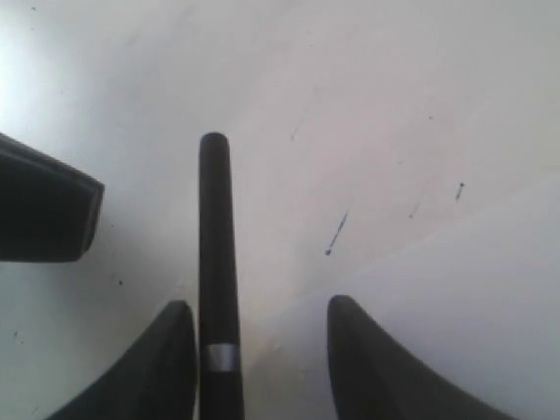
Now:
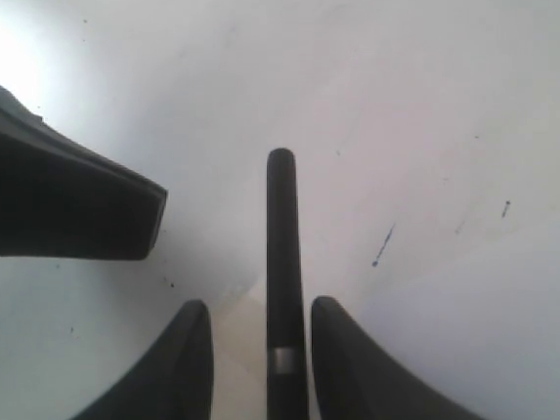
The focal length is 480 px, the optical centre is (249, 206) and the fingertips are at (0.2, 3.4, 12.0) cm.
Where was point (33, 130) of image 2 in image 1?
out of view
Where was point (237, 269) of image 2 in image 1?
[187, 263]
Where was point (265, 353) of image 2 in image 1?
[199, 350]
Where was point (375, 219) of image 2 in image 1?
[328, 206]
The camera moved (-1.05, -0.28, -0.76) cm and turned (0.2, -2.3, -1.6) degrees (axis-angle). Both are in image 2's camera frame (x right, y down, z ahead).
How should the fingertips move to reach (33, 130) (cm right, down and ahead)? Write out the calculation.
In image 1: out of view, so can't triangulate
Depth ~ 12.6 cm
Right of the camera = (x - centre x) * depth / focal length = (33 - 249) * 12.6 / 480 = -5.7 cm
Down from the camera = (y - centre y) * depth / focal length = (130 - 206) * 12.6 / 480 = -2.0 cm
From the fingertips = (right, down, depth) - fingertips = (-5.7, -2.0, 12.6) - (0.2, 3.4, 12.0) = (-5.9, -5.4, 0.6) cm
Between the fingers? no
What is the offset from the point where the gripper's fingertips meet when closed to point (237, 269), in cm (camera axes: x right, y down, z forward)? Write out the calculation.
In image 1: (187, 263)
Lens distortion: small
Without the rotation = (187, 263) rotated by (-0.2, 2.3, 1.6) degrees = (205, 263)
Disparity in x = 205 - 237 = -32 px
Pixels from centre = 205 - 249 = -44 px
Depth = (focal length * move right - pixels from centre * move ahead) / disparity = (480 * (-1.05) - (-44) * (-0.76)) / (-32) = (-504 - 33.44) / (-32) = -537.44 / (-32) = 16.8 cm
Right of the camera = (x - centre x) * depth / focal length = (237 - 249) * 16.8 / 480 = -0.4 cm
Down from the camera = (y - centre y) * depth / focal length = (269 - 206) * 16.8 / 480 = 2.2 cm
From the fingertips = (right, down, depth) - fingertips = (-0.4, 2.2, 16.8) - (0.2, 3.4, 12.0) = (-0.6, -1.2, 4.8) cm
Between the fingers? no
